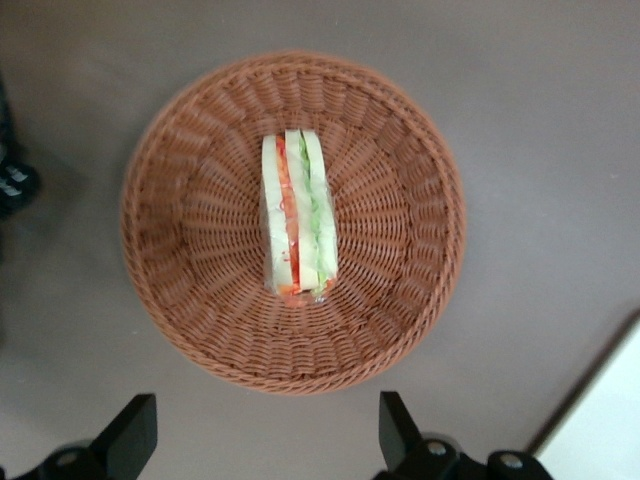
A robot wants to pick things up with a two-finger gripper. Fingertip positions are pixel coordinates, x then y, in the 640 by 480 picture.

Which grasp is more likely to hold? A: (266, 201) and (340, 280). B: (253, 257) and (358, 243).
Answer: B

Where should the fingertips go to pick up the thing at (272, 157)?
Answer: [[250, 248], [358, 234]]

